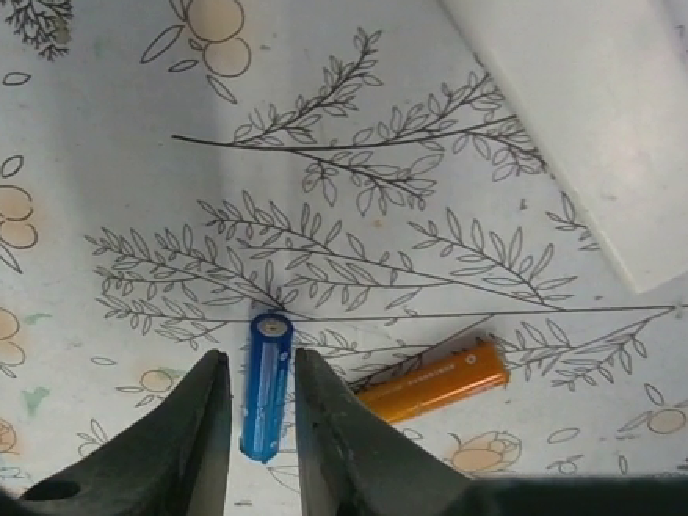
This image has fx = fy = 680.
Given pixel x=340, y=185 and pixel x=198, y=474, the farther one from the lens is pixel x=340, y=185.
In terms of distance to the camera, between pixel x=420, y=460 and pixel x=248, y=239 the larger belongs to pixel x=248, y=239.
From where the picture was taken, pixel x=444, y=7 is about 12.2 cm away.
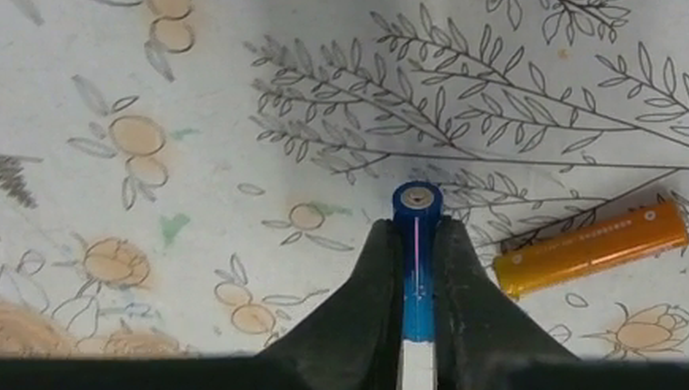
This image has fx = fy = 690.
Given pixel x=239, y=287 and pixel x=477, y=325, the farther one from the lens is pixel x=239, y=287.
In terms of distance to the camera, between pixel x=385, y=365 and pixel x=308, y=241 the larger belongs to pixel x=308, y=241.
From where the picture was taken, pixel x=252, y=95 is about 15.0 cm away.
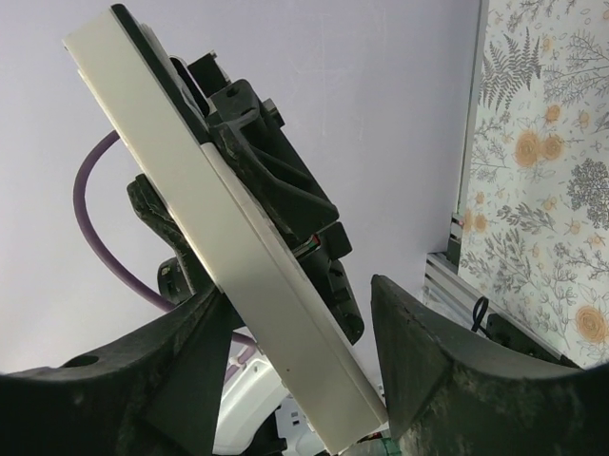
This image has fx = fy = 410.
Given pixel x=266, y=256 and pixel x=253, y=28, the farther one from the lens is pixel x=253, y=28.
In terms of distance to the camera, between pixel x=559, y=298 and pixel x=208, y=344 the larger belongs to pixel x=559, y=298.
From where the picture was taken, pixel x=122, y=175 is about 64.0 cm away.
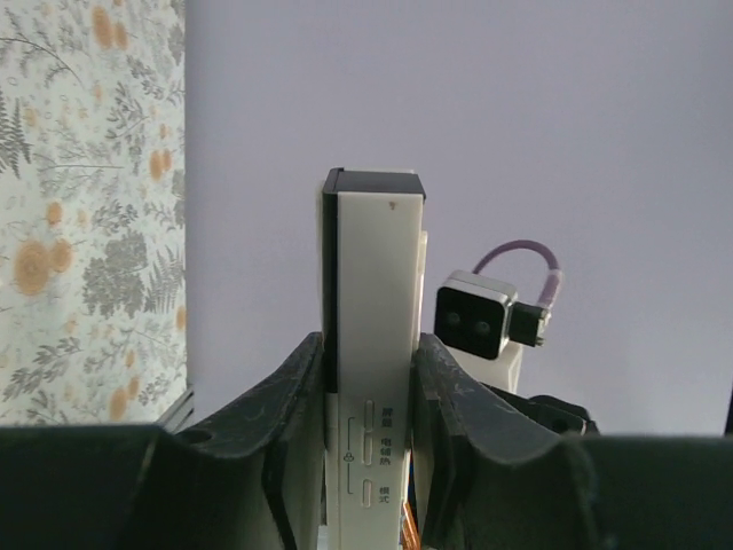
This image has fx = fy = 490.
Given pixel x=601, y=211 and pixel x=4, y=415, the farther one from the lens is pixel x=601, y=211.
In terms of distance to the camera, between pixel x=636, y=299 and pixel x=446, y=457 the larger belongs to pixel x=636, y=299.
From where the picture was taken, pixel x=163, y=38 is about 66.8 cm away.
